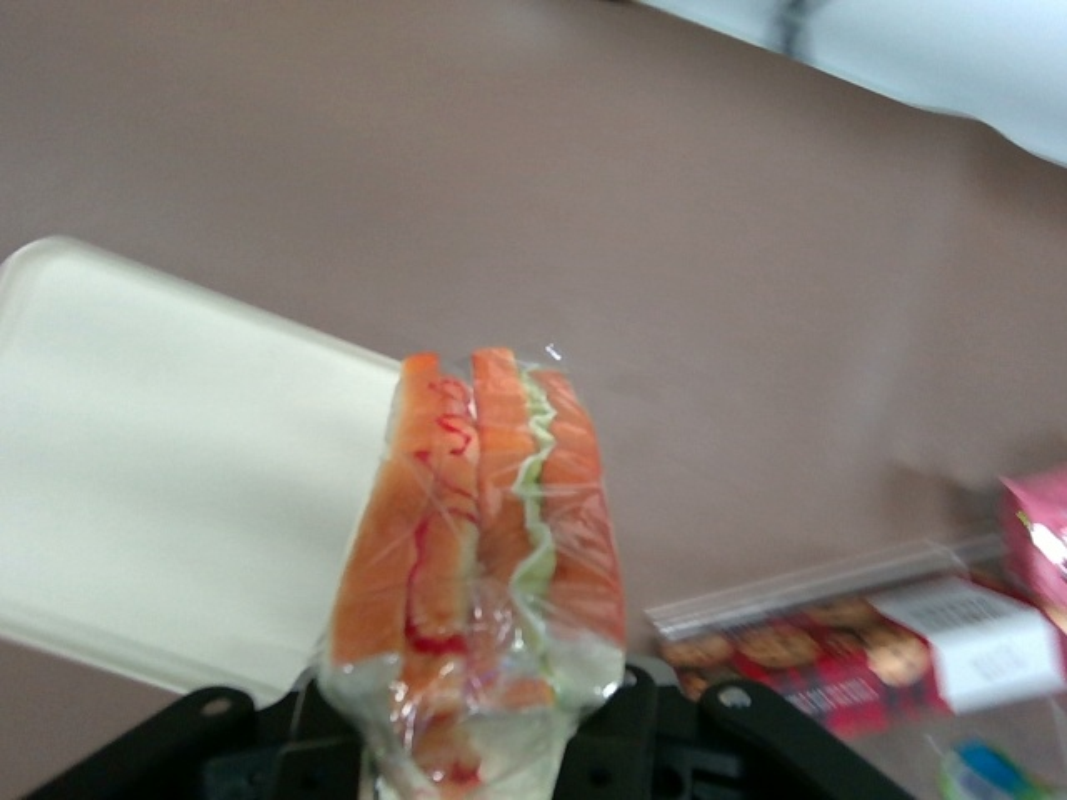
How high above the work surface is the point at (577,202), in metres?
0.000 metres.
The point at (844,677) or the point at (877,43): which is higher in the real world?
The point at (844,677).
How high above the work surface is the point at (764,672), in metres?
0.098 metres.
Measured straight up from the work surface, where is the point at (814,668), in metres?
0.106 metres.
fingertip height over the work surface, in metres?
0.318 metres.
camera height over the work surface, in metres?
0.476 metres.
